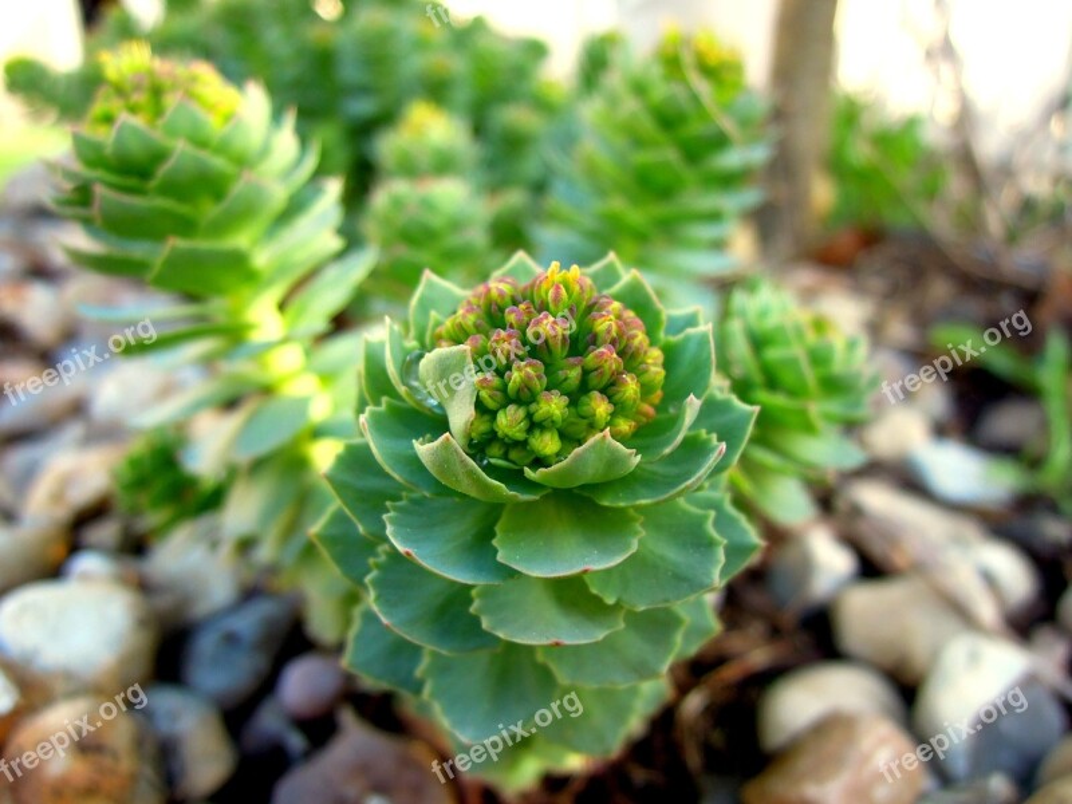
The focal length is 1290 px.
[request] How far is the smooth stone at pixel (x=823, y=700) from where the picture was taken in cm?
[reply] 28.8 centimetres.
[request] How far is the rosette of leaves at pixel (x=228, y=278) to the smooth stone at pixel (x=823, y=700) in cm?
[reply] 15.7 centimetres.
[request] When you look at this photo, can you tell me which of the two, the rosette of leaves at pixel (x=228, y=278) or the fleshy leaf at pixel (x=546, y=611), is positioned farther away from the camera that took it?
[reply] The rosette of leaves.
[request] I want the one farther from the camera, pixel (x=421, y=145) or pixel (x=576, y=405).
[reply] Pixel (x=421, y=145).
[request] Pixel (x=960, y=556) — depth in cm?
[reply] 33.1 centimetres.
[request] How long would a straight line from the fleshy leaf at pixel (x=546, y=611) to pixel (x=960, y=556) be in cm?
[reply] 16.8 centimetres.
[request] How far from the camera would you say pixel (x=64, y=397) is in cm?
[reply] 39.6 centimetres.
